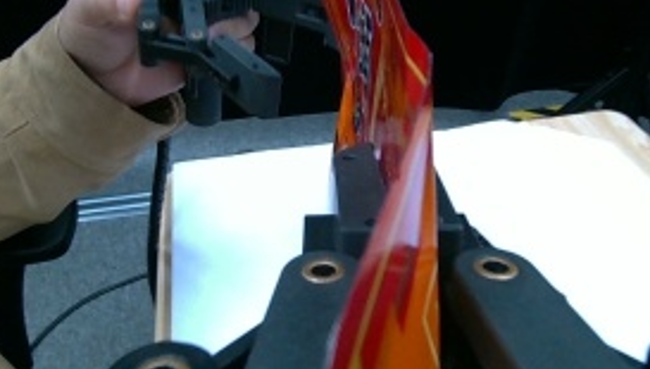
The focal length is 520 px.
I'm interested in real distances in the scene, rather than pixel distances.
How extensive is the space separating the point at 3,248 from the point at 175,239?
14.7 cm

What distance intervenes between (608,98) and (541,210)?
1.192 m

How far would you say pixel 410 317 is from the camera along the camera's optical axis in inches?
2.50

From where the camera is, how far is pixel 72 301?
1.242 meters

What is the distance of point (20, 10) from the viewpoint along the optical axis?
1037 mm

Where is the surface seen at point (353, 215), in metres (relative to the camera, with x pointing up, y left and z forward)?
(-0.005, -0.005, 0.084)

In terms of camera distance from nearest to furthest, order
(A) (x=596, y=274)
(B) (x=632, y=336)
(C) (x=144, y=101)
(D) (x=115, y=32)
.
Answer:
1. (D) (x=115, y=32)
2. (C) (x=144, y=101)
3. (B) (x=632, y=336)
4. (A) (x=596, y=274)

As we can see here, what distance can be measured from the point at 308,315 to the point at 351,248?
0.064ft

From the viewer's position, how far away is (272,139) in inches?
58.30

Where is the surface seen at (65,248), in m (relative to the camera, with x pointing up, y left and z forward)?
(-0.058, 0.238, 0.483)

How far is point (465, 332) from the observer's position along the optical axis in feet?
0.221

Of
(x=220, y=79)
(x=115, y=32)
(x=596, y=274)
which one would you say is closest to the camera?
(x=220, y=79)

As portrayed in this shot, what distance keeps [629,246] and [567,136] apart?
166 millimetres

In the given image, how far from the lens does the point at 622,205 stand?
1.724ft

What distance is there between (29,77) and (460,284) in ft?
1.192

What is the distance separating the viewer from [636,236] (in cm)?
49.5

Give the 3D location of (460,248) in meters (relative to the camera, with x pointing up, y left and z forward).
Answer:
(-0.010, -0.021, 0.080)

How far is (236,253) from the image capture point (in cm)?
47.5

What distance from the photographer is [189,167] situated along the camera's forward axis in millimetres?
556

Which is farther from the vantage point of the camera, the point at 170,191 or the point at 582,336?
the point at 170,191

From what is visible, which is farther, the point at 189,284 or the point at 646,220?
the point at 646,220

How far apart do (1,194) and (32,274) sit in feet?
3.458
